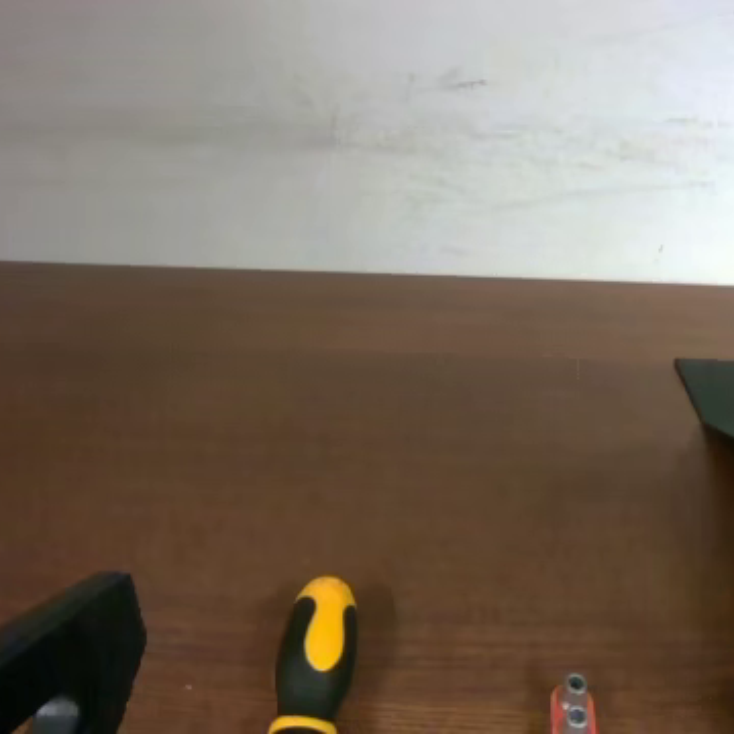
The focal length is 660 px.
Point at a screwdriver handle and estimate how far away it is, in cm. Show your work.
Position in the image: (319, 643)
Opposite edges: (277, 653), (354, 660)
Apparent size = √((354 − 277)² + (660 − 653)²) = 77 px
Physical size ≈ 2.9 cm
Distance = focal length × physical size / apparent size = 660 × 2.9 / 77 = 24.9 cm
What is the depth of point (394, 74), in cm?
54.4
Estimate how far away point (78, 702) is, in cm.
8.2
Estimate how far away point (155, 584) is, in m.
0.310
